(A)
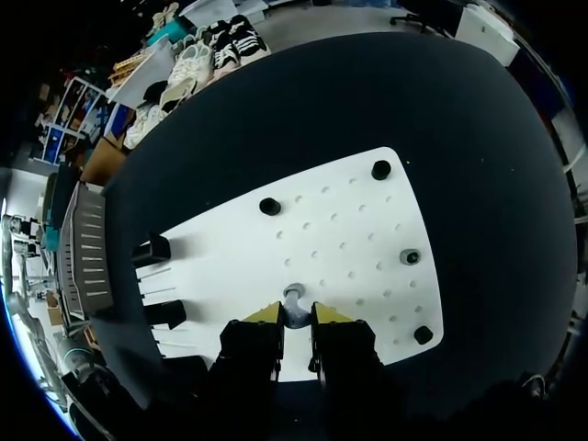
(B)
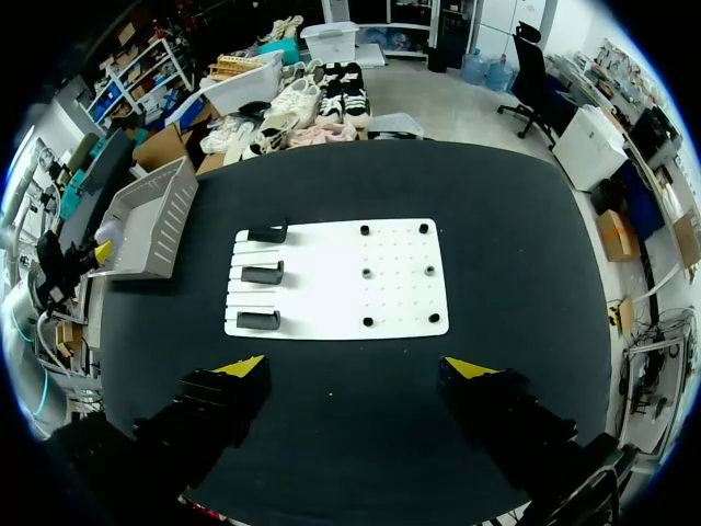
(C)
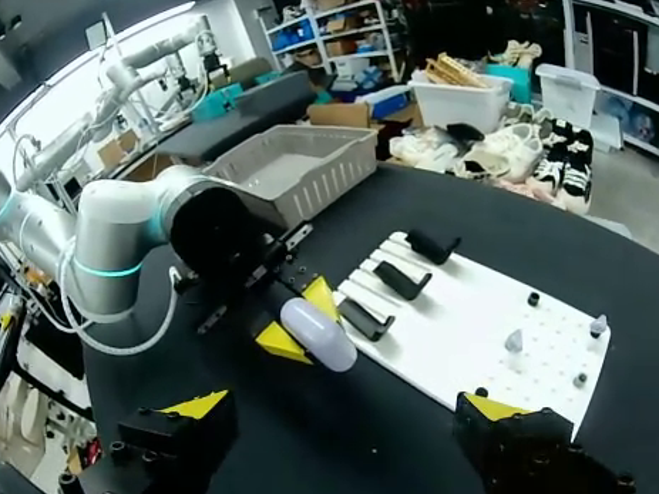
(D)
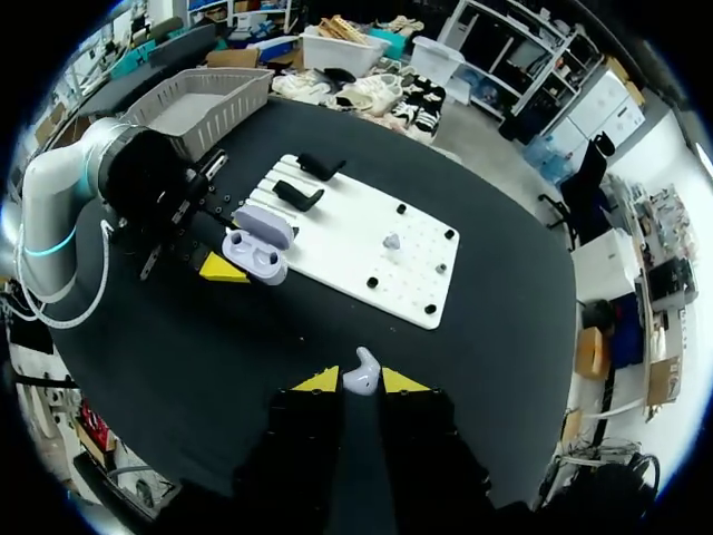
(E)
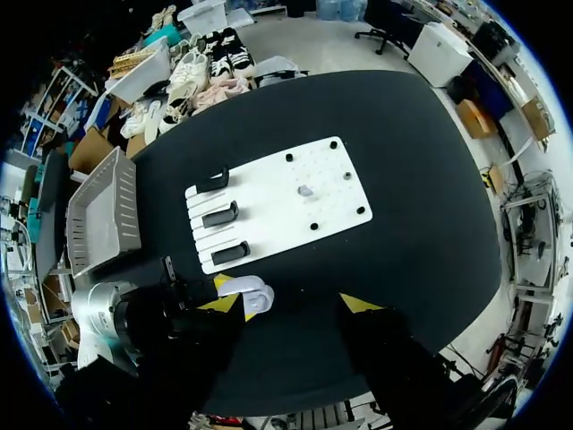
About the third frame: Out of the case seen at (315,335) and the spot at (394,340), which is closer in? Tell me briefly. The closer one is the case seen at (315,335).
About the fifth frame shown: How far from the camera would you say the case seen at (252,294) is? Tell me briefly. 6.8 inches.
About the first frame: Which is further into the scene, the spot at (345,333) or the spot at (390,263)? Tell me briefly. The spot at (390,263) is further.
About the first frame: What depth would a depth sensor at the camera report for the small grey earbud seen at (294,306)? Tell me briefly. Depth: 3.8 inches.
